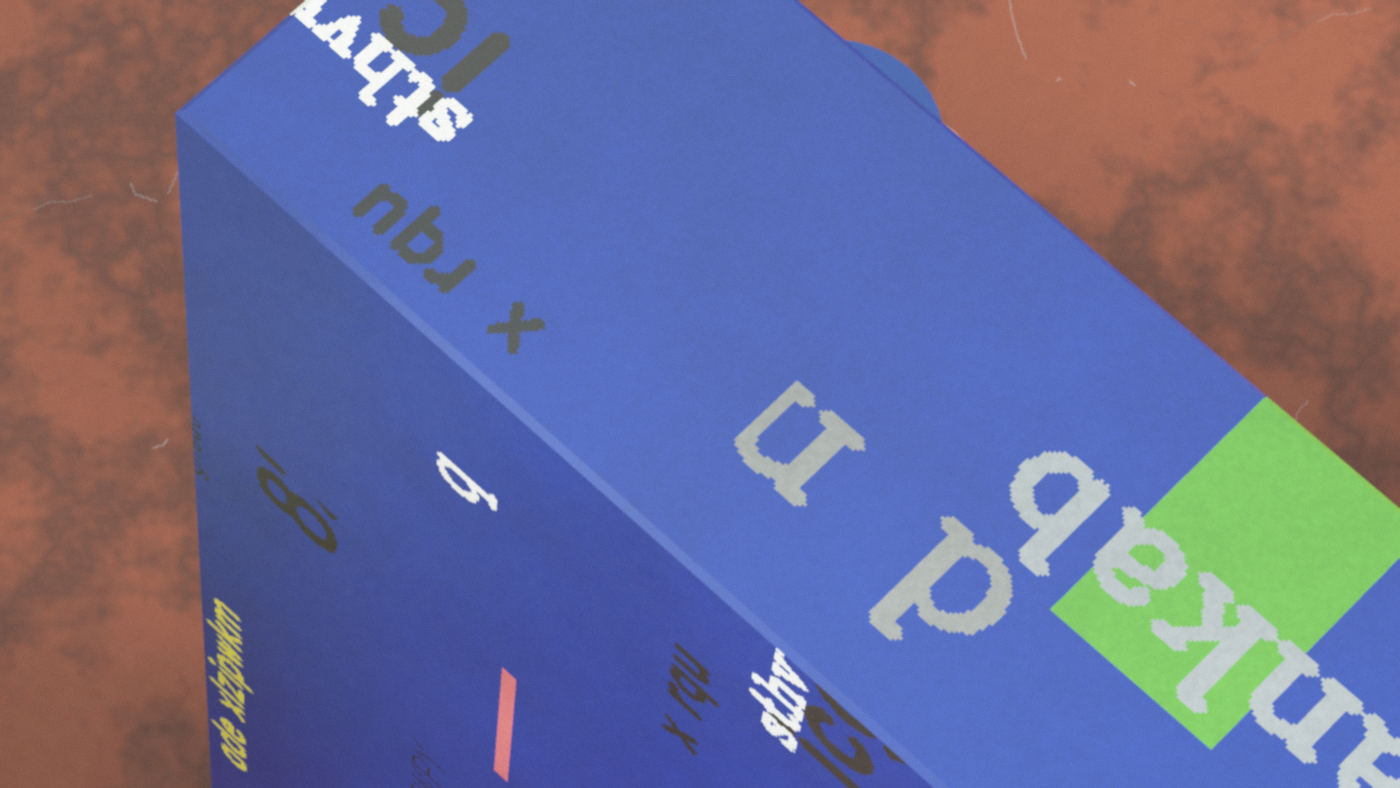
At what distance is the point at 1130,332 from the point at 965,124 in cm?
33.0

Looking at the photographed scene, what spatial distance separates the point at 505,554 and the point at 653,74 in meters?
0.054

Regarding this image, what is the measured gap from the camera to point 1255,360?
0.837m

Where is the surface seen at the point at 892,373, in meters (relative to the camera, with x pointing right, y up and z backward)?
(0.019, 0.002, -0.521)

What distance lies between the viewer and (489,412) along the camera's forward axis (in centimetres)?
52.2

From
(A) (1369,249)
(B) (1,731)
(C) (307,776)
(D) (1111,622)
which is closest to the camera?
(D) (1111,622)

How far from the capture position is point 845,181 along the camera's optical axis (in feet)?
1.739

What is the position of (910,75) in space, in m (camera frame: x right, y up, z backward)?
(0.029, 0.044, -0.708)

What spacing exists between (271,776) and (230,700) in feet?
0.051

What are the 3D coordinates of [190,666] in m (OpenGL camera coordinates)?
(-0.079, -0.042, -0.802)

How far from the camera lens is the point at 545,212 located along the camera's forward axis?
0.526m

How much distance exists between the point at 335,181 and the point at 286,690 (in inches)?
5.13

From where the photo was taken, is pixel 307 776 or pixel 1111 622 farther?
pixel 307 776

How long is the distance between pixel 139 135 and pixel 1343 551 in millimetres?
365

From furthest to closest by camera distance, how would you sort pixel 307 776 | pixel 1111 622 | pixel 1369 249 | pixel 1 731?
pixel 1369 249 → pixel 1 731 → pixel 307 776 → pixel 1111 622

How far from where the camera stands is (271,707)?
2.139ft

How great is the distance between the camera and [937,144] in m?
0.533

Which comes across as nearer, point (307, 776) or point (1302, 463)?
point (1302, 463)

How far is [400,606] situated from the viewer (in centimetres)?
58.6

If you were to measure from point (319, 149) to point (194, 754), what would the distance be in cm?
28.2

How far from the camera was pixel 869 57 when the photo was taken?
709mm

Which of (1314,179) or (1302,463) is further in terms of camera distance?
(1314,179)

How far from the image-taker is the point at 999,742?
50.4cm
